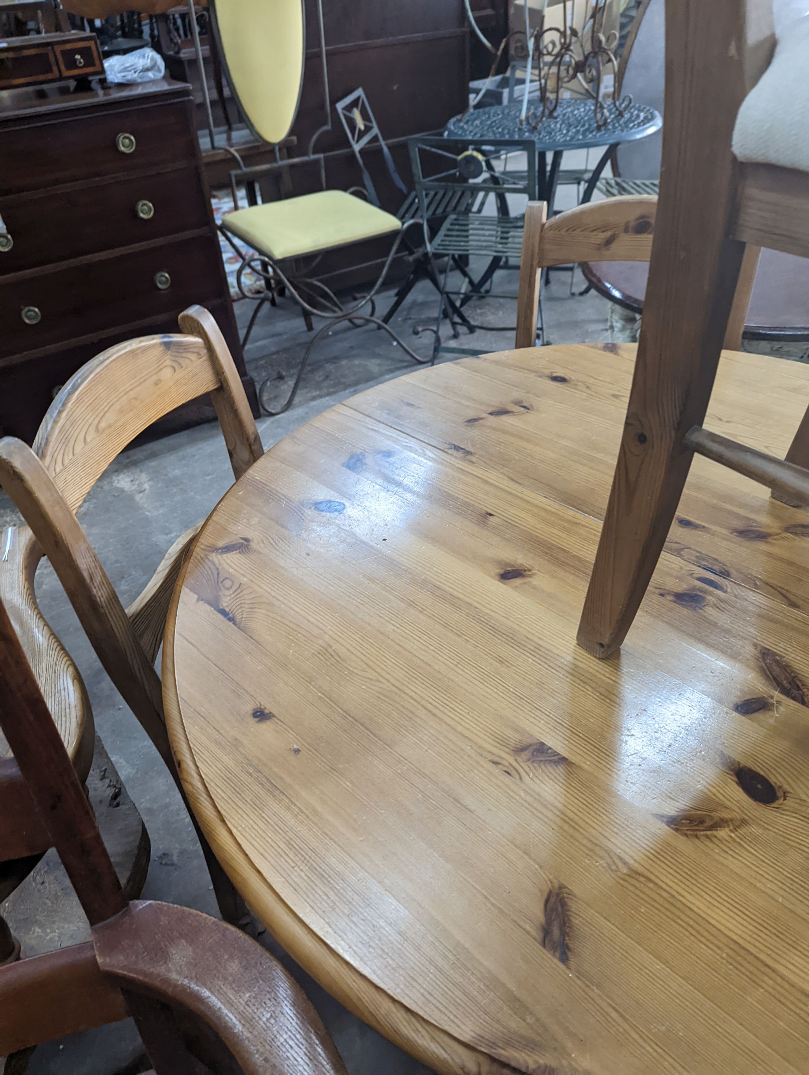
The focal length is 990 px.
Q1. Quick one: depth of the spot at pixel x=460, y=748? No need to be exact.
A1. 1.1 meters

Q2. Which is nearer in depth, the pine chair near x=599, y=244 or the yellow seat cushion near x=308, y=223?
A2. The pine chair

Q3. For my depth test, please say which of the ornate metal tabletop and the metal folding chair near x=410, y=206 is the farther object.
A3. The metal folding chair

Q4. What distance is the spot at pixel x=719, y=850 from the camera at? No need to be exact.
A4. 1.0 meters

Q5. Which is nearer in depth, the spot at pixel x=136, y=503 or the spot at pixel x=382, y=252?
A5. The spot at pixel x=136, y=503

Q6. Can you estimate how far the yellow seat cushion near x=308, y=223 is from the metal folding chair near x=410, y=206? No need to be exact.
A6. 0.7 meters

